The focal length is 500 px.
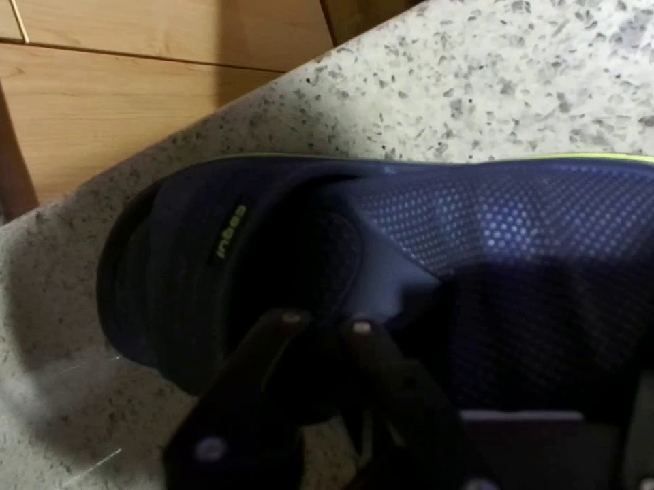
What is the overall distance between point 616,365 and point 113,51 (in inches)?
24.99

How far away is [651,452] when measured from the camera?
7.6 centimetres

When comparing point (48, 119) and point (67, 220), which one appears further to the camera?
point (48, 119)

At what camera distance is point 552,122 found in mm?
184

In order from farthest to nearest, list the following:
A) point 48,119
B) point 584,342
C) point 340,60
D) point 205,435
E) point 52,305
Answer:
1. point 48,119
2. point 52,305
3. point 340,60
4. point 584,342
5. point 205,435

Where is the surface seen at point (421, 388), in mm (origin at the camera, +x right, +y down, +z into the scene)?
(18, 27, 94)

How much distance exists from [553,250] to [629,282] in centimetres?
2.0

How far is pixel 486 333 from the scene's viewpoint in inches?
5.36

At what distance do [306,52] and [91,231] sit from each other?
0.74 metres

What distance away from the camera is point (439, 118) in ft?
0.68

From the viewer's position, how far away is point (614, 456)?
3.34 inches

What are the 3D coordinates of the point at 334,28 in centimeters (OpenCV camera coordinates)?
(1.8, -47.1, 108.6)

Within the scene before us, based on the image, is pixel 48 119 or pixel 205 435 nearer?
pixel 205 435

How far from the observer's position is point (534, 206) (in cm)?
14.1

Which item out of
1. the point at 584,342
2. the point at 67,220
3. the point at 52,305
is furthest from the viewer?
the point at 52,305

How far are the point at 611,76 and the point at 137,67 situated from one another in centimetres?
58.9

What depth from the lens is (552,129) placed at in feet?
0.61

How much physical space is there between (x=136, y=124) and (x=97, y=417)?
0.36 m

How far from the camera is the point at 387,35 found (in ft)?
0.69

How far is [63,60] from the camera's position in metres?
0.55

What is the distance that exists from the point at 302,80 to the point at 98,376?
270 mm

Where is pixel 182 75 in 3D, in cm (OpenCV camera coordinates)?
(-19.5, -23.1, 68.9)

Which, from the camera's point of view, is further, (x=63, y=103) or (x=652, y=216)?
(x=63, y=103)
